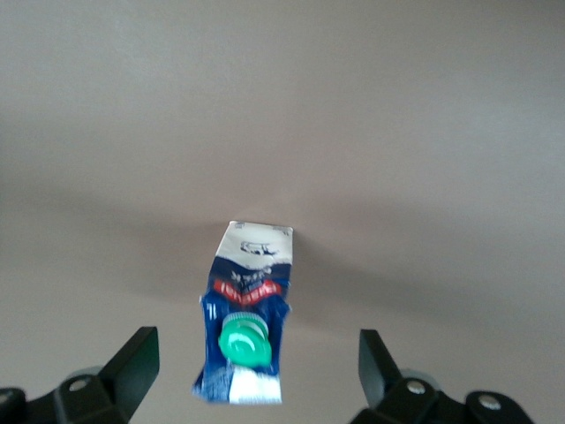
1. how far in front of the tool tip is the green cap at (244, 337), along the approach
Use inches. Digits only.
2.0
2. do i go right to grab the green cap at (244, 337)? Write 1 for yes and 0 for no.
0
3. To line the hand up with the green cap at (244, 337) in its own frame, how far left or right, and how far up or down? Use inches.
left 0.6 and down 1.0
